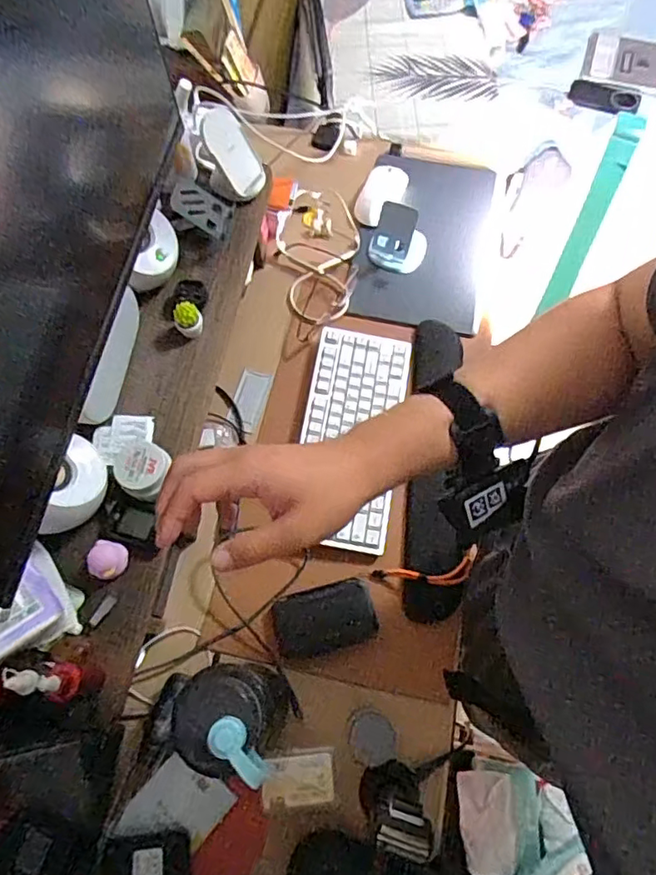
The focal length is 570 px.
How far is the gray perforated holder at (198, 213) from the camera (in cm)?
77.6
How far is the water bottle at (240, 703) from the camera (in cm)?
57.3
